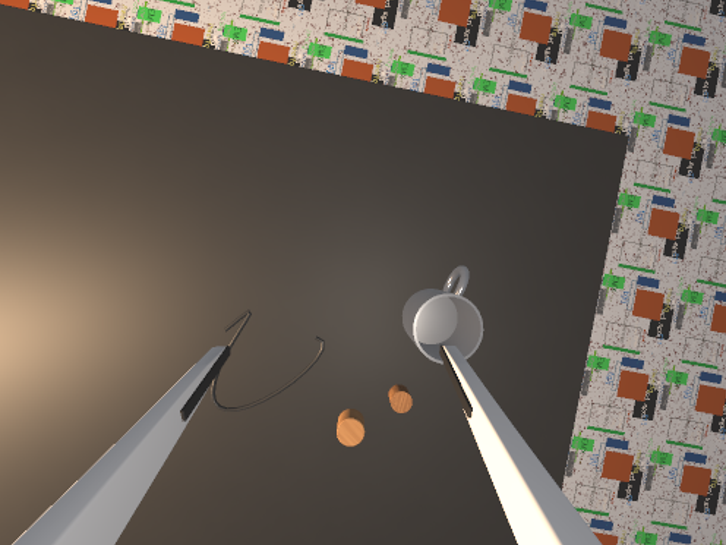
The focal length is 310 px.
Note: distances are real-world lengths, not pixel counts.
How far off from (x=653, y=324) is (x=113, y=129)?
1.608 metres

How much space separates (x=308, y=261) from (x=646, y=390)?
4.553 ft

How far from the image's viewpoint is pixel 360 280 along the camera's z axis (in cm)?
41.5

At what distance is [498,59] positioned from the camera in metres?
1.088

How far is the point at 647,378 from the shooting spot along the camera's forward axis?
3.668 feet

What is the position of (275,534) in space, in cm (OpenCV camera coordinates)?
(-11.8, 35.3, 41.7)

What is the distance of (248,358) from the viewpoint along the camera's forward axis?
0.412 meters

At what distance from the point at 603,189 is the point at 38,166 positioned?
2.496 feet

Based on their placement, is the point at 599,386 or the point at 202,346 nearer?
the point at 202,346

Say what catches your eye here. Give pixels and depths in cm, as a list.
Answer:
- cylinder (400, 399): 39.4 cm
- mug (444, 318): 41.4 cm

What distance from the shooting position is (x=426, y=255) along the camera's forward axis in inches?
16.39

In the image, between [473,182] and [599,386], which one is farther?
[599,386]

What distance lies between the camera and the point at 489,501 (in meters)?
0.423

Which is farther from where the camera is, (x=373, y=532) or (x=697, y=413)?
(x=697, y=413)

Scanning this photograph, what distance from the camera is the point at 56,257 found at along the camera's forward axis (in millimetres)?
404

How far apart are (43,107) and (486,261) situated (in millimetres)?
624

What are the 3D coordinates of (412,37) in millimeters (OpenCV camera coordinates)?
(173, -837, 1079)

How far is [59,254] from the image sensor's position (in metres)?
0.404
